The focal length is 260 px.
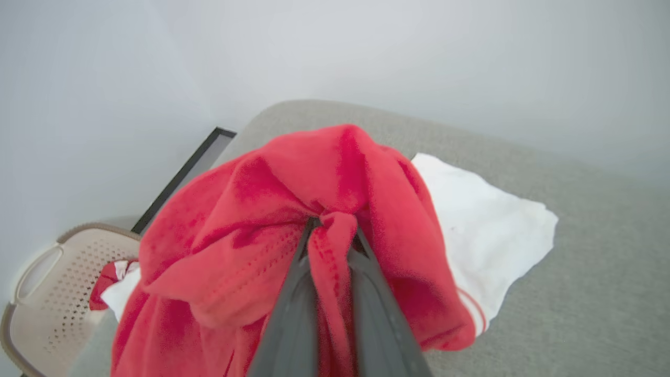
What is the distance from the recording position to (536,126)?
0.350m

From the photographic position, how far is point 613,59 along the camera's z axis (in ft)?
0.836

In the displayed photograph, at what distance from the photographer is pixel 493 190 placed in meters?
0.231

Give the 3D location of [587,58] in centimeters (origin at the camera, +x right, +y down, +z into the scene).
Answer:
(27.7, -13.5, 26.5)

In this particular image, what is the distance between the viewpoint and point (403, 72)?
1.192 feet

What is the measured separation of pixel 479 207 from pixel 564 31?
217 mm

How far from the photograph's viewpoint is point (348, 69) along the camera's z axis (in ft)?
1.300

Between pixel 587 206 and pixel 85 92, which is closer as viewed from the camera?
pixel 587 206

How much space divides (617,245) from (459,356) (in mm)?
167

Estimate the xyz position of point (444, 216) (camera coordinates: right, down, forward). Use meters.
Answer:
(0.092, 0.029, 0.214)

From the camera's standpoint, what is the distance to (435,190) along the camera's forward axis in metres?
0.230

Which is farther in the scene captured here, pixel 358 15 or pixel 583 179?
pixel 358 15

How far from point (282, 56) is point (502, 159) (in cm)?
36.6

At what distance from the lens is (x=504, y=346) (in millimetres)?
166

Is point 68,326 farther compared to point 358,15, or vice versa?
point 68,326

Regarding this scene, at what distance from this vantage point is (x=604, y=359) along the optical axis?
156 millimetres

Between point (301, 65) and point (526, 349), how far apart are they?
0.445 metres
